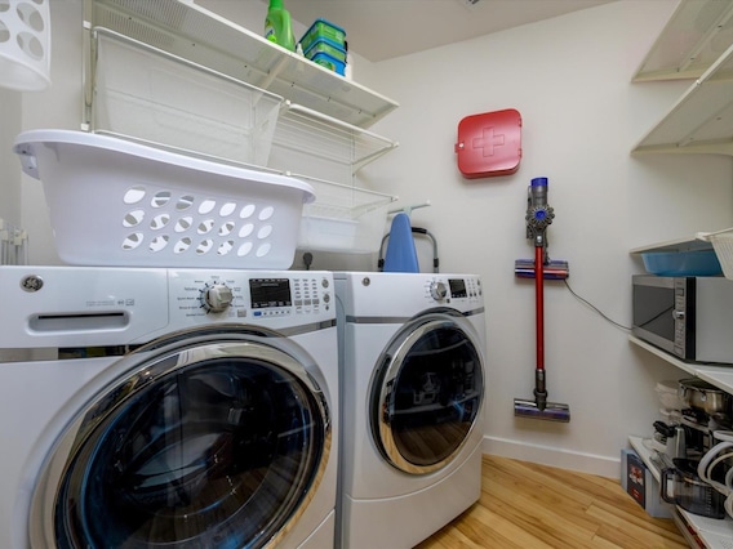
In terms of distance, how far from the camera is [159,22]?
3.80ft

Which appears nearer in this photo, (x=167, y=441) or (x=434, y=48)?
(x=167, y=441)

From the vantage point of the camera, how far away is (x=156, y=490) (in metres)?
0.70

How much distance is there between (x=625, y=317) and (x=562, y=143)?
0.93 m

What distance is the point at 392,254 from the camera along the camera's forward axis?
156cm

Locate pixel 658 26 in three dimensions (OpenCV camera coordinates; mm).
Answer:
(1366, -1160, 1494)

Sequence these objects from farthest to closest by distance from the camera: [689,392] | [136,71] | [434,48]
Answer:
[434,48], [689,392], [136,71]

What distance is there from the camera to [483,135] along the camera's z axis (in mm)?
1747

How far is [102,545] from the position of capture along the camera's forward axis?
602 millimetres

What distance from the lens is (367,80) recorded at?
2043 millimetres

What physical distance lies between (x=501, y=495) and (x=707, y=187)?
1.67 metres

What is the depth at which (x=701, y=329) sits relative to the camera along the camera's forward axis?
1020 mm

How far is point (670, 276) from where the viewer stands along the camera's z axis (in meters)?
1.28

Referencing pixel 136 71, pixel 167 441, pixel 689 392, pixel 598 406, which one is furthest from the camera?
pixel 598 406

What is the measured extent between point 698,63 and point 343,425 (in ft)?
6.82

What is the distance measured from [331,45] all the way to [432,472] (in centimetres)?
175

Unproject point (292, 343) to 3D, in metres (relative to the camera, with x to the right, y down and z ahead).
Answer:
(-0.18, 0.17, 0.78)

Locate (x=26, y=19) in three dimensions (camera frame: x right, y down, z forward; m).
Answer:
(-0.59, -0.44, 0.57)

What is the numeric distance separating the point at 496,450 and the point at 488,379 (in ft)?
1.22

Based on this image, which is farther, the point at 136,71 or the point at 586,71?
the point at 586,71

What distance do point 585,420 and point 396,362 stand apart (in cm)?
127

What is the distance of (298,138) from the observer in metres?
1.55
